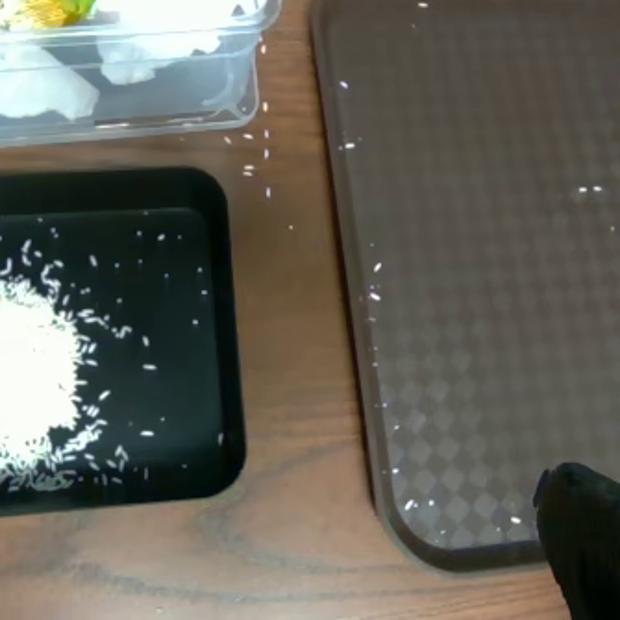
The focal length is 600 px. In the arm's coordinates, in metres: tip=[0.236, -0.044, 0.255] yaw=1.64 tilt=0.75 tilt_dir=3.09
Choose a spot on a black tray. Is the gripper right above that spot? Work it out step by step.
Black tray: at (176, 400)
Where the gripper would land: (200, 475)
Gap right in the picture: about -0.016 m
Gap up in the picture: about 0.042 m
Picture right, in the arm's axes = (cos(yaw), sin(yaw)) = (cos(1.64), sin(1.64)) = (-0.069, 0.998)
Picture up, in the arm's axes = (-sin(yaw), cos(yaw)) = (-0.998, -0.069)
Move = gap right * picture right + gap up * picture up = -0.016 * (-0.069, 0.998) + 0.042 * (-0.998, -0.069) = (-0.041, -0.019) m
Target = tip + move = (0.236, -0.044) + (-0.041, -0.019) = (0.195, -0.063) m
Distance to move = sqrt((-0.041)^2 + (-0.019)^2) = 0.045 m
Lined up (within 0.02 m)? 0.045 >= 0.02, so no
